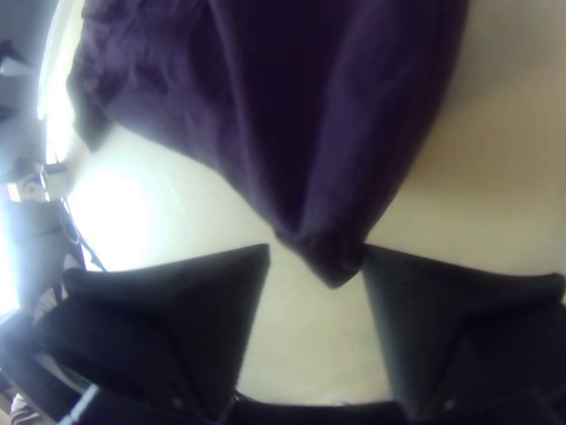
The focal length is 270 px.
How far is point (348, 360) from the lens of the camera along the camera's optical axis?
203mm

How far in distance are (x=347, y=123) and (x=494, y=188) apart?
0.098m

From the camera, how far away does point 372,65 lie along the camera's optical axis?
0.117 metres

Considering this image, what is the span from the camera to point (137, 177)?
282mm

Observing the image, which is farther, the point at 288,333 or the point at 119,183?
the point at 119,183

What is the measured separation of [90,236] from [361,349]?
1.602ft

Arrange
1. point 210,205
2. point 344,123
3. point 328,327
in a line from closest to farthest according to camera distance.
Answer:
1. point 344,123
2. point 328,327
3. point 210,205

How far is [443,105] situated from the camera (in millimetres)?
121

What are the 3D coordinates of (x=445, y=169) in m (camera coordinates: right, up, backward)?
(0.094, 0.023, -0.136)

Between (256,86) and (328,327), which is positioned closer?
(256,86)

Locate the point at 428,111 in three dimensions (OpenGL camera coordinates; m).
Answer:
(0.076, 0.052, -0.120)

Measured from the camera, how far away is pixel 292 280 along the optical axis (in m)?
0.207

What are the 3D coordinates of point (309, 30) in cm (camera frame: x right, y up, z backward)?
(1.2, 10.2, -12.6)

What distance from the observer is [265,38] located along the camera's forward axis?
0.448ft

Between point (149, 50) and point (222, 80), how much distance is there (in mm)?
103

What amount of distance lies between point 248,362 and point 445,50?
327 millimetres

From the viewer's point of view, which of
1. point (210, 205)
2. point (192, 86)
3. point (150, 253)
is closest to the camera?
point (192, 86)

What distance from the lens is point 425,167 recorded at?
141 mm

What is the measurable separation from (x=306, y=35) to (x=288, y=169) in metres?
0.078

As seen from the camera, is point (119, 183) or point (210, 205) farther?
point (119, 183)

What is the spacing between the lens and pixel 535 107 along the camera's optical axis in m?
0.096

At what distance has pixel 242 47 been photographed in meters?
0.142

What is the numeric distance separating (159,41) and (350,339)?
29.3cm
